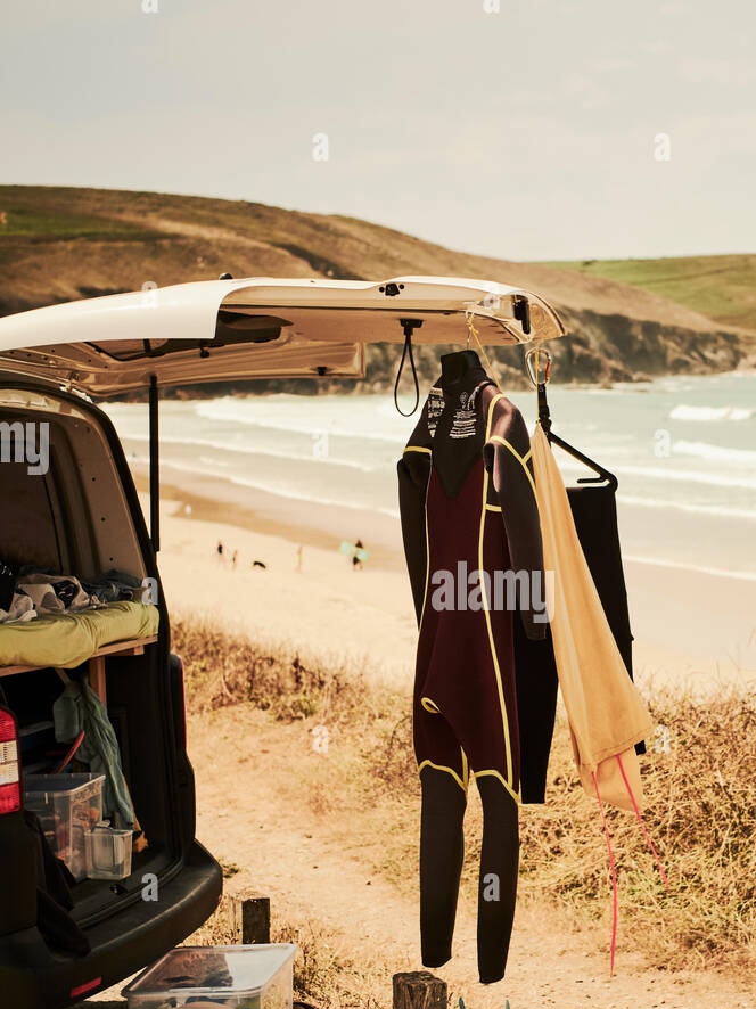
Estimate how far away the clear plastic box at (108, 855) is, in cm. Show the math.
Opposite edges: (108, 822), (108, 882)
True size ≈ 21.4 cm
Size in pixels = 882 − 822 = 60 px
Focal length ≈ 1320 px
Distance = focal length × true size ÷ size in pixels = 1320 × 21.4 ÷ 60 = 470.8 cm
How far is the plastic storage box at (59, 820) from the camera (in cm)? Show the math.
Opposite edges: (78, 773), (78, 880)
True size ≈ 37.5 cm
Size in pixels = 880 − 773 = 107 px
Distance = focal length × true size ÷ size in pixels = 1320 × 37.5 ÷ 107 = 462.6 cm
